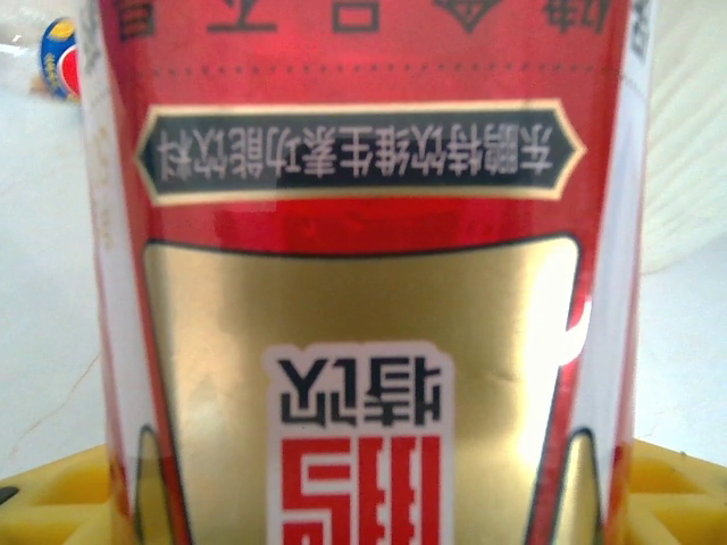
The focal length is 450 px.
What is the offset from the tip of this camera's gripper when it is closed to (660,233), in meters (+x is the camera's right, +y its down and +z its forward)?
(0.187, -0.059, 0.189)

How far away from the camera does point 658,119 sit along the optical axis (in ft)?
0.718

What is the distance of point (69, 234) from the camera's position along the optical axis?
29.1 centimetres

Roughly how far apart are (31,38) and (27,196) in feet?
0.554

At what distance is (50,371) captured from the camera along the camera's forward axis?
0.812 ft

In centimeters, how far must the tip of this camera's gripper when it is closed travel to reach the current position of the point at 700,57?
21.5

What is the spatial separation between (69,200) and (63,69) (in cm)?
9.0

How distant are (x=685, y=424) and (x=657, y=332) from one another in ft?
0.211

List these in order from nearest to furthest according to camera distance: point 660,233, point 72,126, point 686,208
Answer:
point 686,208, point 660,233, point 72,126

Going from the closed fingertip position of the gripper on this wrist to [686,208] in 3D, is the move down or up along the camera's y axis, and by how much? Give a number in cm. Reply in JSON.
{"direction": "up", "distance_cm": 7.2}

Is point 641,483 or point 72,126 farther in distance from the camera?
point 72,126

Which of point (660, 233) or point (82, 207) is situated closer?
point (660, 233)

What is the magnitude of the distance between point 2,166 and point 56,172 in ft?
0.116

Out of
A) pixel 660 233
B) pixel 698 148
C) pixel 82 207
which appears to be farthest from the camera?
pixel 82 207

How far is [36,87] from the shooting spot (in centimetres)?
35.0

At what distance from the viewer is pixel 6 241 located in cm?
28.3

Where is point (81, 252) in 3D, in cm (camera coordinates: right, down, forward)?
(-18.3, -1.2, 28.6)

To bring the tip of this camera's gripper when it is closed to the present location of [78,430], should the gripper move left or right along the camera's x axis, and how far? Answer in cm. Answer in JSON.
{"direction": "left", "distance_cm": 15.3}

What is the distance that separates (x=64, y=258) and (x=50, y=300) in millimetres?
30

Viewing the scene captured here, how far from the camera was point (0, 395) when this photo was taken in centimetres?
23.8

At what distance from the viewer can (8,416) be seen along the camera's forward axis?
234 millimetres

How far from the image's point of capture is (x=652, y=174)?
24.3cm

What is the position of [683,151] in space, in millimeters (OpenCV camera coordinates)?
(163, -61, 226)

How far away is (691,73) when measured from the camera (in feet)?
0.646

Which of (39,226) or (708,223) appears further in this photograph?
(39,226)

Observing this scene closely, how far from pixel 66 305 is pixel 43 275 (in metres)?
0.028

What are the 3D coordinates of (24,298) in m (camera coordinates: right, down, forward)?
(-0.205, 0.016, 0.266)
